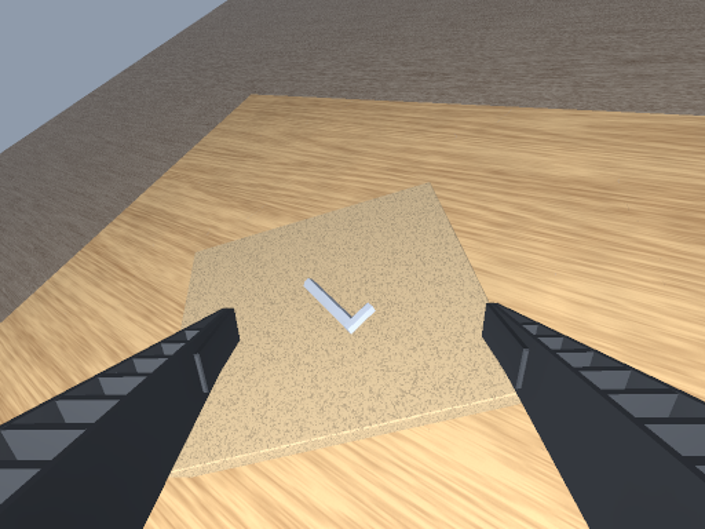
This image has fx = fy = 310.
Prompt: Based on this photo, what's the distance between the box at [325, 364] and the hex key at [338, 309]? Reply in plain English.
Response: The segment joining the box at [325, 364] and the hex key at [338, 309] has a length of 0.035 meters.

Prompt: How far off is pixel [580, 95] from whoever took this picture? Reply in plain English.
Response: The depth of pixel [580, 95] is 1.482 meters.

Prompt: Of the two, the hex key at [338, 309] and pixel [510, 132], which is closest to the camera? Reply in plain English.
Response: Weighing the hex key at [338, 309] against pixel [510, 132] for camera distance, the nearer is the hex key at [338, 309].

Prompt: How far from the camera would you say the box at [325, 364] is? Reply in plain English.
Response: The distance from the camera to the box at [325, 364] comes out to 0.188 meters.

Prompt: Depth comparison between pixel [569, 46] and pixel [207, 480]: which is farther? Reply in plain English.
Response: Comparing pixel [207, 480] and pixel [569, 46], the more distant object is pixel [569, 46].

Prompt: How much more distant from the viewpoint is pixel [445, 121] than pixel [694, 364]? Reply in plain English.
Response: The front-to-back separation from pixel [694, 364] back to pixel [445, 121] is 0.179 meters.

